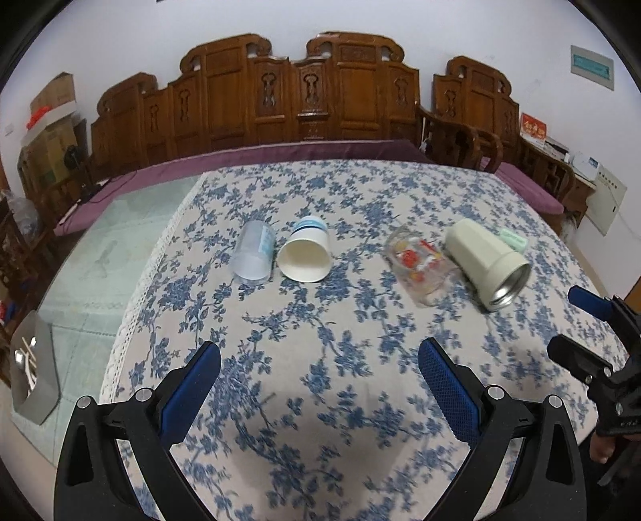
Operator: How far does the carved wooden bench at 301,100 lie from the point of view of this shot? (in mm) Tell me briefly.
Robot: In this image, the depth of the carved wooden bench at 301,100 is roughly 1051 mm.
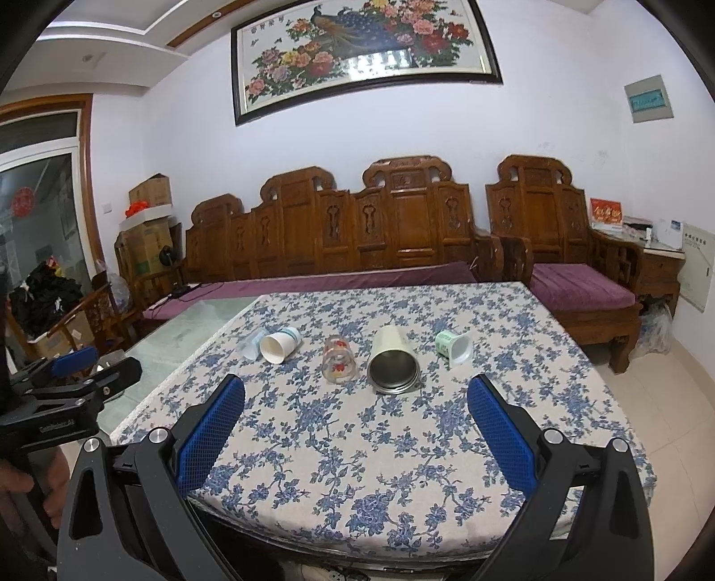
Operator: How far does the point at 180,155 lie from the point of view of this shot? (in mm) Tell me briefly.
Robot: In this image, the depth of the point at 180,155 is roughly 1735 mm.
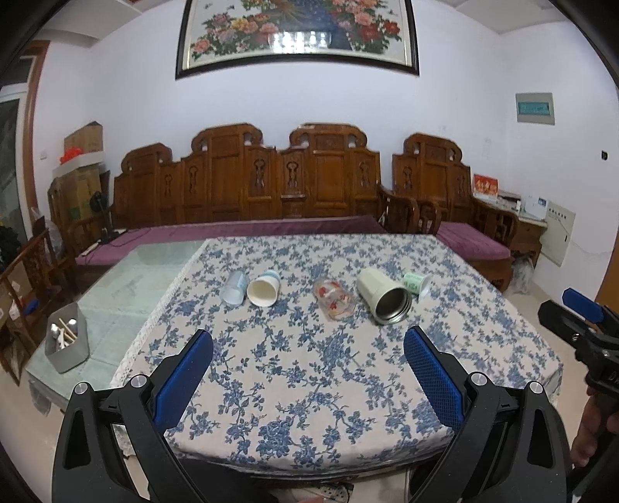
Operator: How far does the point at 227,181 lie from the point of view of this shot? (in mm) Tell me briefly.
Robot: In this image, the depth of the point at 227,181 is roughly 1492 mm.
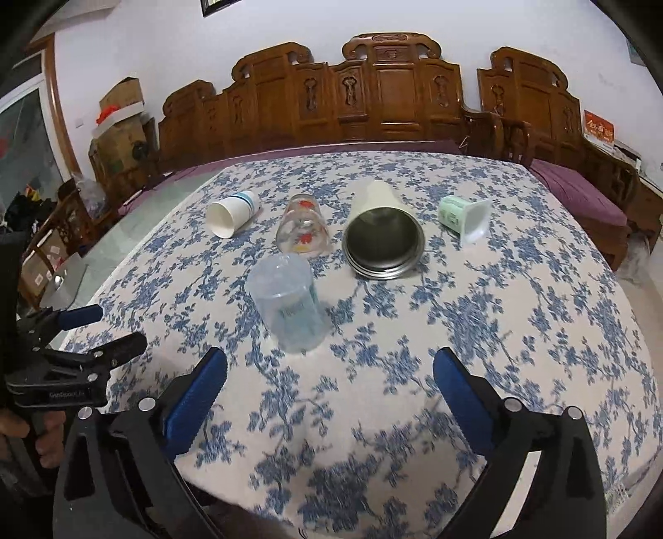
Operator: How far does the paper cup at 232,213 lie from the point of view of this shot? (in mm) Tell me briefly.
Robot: In this image, the depth of the paper cup at 232,213 is roughly 389 mm.
